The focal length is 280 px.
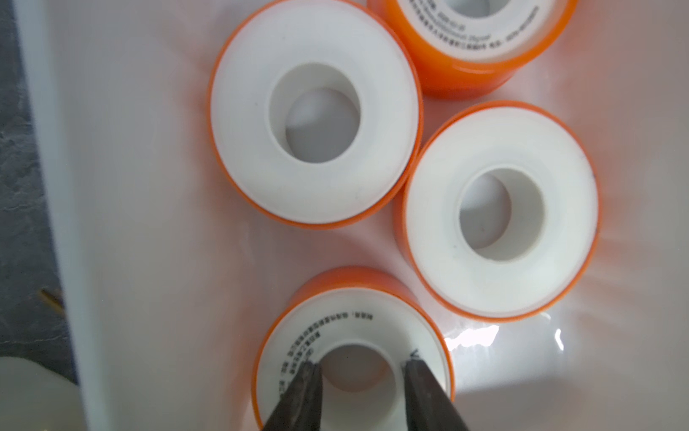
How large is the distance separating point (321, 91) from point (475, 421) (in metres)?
0.152

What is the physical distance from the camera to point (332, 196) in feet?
0.311

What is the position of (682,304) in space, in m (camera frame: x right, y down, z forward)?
(0.103, 0.025, 0.079)

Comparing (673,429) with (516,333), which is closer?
(673,429)

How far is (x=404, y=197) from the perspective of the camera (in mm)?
95

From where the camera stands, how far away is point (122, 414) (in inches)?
2.56

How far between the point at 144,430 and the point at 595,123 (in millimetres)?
161

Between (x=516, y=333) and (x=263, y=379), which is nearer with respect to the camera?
(x=263, y=379)

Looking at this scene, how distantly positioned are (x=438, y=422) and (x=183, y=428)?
2.68 inches

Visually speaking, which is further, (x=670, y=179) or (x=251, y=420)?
(x=251, y=420)

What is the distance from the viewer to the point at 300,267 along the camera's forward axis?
0.404ft

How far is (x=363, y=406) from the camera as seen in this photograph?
0.102 meters

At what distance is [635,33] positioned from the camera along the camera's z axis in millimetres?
82

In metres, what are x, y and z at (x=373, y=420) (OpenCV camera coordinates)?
(0.011, 0.066, 0.098)

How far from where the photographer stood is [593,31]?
0.094m

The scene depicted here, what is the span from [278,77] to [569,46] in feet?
0.361

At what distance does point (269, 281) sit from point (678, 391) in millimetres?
145

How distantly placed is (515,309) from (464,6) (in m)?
0.109

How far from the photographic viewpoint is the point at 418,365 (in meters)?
0.087

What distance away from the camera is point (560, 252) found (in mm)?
94

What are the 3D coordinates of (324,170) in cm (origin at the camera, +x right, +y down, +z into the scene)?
(-0.6, -1.4, 9.4)
